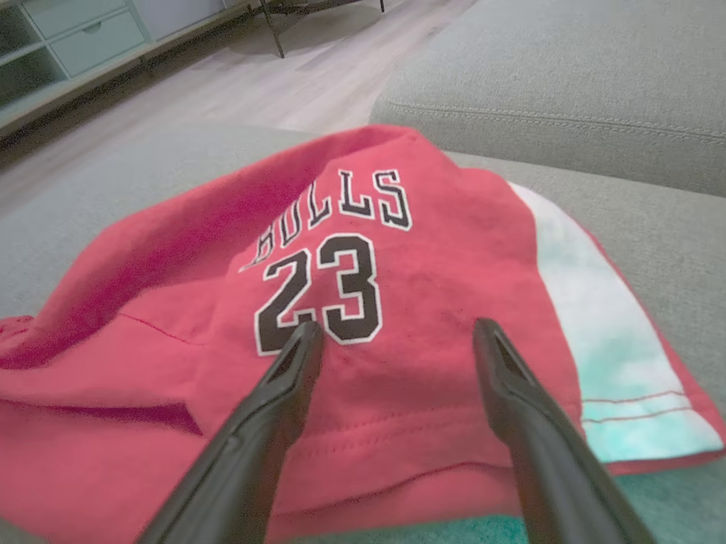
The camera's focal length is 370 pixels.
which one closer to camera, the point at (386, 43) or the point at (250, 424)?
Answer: point at (250, 424)
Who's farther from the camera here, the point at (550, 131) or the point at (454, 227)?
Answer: point at (550, 131)
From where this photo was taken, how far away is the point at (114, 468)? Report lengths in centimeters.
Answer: 11.4
